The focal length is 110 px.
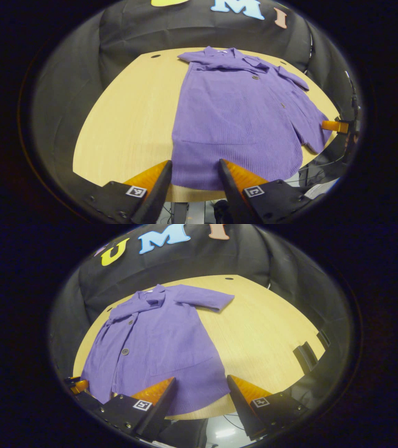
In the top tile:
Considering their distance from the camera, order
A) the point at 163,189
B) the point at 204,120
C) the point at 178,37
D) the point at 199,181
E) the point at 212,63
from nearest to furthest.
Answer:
the point at 163,189, the point at 199,181, the point at 204,120, the point at 212,63, the point at 178,37

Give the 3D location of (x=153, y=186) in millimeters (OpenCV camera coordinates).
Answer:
(-41, 76, 70)

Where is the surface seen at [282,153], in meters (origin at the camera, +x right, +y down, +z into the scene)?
(0.159, 0.087, 0.148)

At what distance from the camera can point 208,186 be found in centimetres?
12.5

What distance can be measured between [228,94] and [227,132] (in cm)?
12.1

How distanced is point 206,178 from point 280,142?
0.528ft

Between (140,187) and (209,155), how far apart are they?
0.391 feet

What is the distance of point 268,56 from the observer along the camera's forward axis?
1.962 feet

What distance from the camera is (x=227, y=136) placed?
18.2cm

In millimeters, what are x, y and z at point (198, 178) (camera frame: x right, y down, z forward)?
(0, 109, 133)

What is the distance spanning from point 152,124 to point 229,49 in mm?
606

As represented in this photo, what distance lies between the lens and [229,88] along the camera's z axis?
28.0cm

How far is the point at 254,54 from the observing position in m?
0.580

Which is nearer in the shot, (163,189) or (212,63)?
(163,189)

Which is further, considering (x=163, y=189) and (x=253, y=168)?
(x=253, y=168)

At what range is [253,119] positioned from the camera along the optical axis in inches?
8.20

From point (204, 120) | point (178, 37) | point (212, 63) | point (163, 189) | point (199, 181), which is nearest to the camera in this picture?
point (163, 189)

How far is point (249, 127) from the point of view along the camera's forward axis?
0.644ft

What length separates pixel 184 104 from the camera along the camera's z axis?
0.797 feet

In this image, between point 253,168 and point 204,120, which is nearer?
point 253,168

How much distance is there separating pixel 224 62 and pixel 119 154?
0.446 metres

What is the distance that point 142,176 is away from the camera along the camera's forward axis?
0.087m

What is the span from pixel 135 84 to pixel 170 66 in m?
0.165
